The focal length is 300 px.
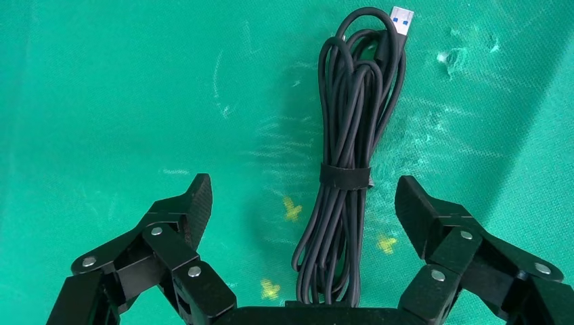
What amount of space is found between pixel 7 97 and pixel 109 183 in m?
0.104

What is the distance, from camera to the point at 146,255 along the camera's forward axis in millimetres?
104

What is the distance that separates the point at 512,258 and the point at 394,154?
0.090 m

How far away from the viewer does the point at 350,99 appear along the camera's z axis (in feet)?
0.502

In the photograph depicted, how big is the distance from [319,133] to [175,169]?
103mm

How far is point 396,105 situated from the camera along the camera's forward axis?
0.173 m

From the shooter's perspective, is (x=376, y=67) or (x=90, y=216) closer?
(x=376, y=67)

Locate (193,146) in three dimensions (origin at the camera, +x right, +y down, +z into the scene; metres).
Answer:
(-0.064, -0.013, 0.200)

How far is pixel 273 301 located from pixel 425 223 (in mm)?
127

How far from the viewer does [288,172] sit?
19.1 centimetres

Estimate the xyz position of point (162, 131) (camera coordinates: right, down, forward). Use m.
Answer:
(-0.086, -0.024, 0.202)

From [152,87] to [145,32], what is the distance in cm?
3.5

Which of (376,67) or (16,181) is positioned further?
(16,181)

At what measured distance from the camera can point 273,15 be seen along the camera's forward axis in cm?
17.8

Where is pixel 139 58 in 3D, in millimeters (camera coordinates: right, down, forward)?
(-100, -73, 198)

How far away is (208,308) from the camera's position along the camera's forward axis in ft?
0.243

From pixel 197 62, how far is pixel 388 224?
16.0cm

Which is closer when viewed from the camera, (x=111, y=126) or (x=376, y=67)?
(x=376, y=67)

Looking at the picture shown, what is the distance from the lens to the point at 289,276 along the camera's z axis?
0.202 meters

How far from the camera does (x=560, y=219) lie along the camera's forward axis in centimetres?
16.6

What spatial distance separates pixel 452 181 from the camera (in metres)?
0.174
